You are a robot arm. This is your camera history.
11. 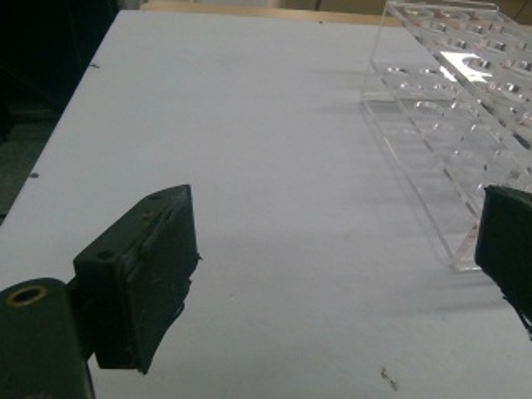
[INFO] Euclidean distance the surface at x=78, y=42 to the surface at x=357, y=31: 1073 millimetres.
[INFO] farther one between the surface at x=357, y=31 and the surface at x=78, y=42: The surface at x=78, y=42.
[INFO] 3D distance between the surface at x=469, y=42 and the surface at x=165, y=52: 229 millimetres.
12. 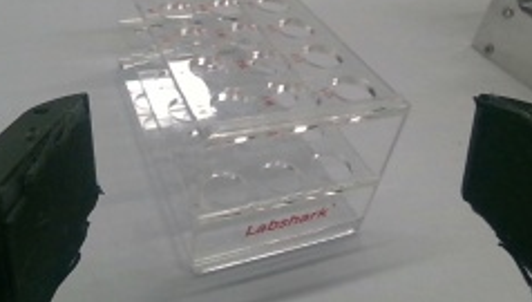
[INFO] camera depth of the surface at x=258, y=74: 182 millimetres.
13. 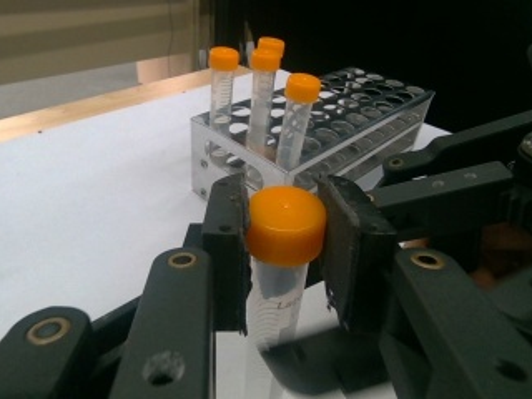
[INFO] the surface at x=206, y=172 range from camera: 301 millimetres.
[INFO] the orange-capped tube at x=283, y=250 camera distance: 86 millimetres.
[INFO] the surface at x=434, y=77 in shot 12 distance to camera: 341 millimetres.
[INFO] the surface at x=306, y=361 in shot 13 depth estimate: 98 millimetres.
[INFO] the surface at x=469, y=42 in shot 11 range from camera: 181 millimetres.
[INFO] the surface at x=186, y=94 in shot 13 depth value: 505 millimetres.
